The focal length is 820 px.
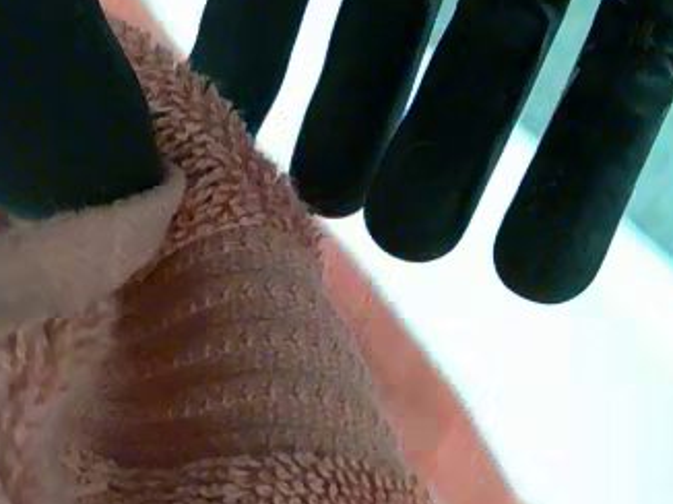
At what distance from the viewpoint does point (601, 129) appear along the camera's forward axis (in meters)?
0.120

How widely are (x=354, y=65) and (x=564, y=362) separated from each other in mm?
294

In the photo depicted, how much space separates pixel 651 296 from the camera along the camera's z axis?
0.560 metres

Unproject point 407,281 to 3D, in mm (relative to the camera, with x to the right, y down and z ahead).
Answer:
(31, 14, 365)

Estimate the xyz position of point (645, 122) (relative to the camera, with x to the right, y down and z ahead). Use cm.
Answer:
(4.4, -1.9, 12.0)

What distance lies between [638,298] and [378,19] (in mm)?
451

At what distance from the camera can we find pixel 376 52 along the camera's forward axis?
0.135 meters

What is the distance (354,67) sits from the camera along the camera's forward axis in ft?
0.445

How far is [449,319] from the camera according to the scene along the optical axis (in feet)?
1.190

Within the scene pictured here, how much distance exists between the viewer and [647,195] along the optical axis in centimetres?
66.2

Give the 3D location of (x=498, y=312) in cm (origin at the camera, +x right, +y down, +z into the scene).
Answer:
(7.8, 3.0, 39.6)

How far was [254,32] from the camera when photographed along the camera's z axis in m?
0.139

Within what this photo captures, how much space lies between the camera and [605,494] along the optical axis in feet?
1.082

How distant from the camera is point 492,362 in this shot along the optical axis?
1.169ft

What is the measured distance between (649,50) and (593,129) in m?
0.013

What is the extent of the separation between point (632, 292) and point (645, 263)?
0.079m
